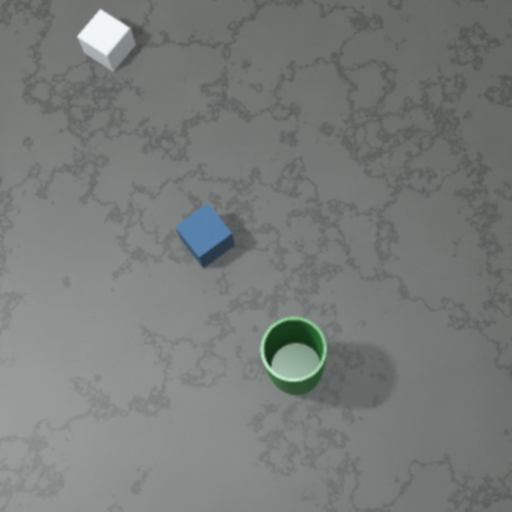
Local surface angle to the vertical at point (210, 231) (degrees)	90
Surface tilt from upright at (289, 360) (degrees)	90
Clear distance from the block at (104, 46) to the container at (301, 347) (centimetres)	26.2
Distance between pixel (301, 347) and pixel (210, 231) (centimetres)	10.9
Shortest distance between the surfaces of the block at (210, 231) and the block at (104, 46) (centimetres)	14.8
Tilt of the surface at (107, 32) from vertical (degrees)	90
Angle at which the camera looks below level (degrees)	73
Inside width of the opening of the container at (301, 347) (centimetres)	4.1
